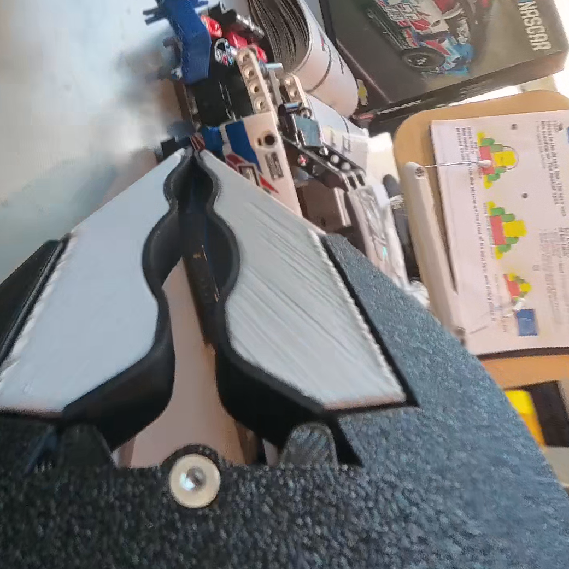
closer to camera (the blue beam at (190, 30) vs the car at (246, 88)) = the blue beam
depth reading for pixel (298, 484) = 5.8 centimetres
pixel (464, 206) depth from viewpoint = 57.9 centimetres
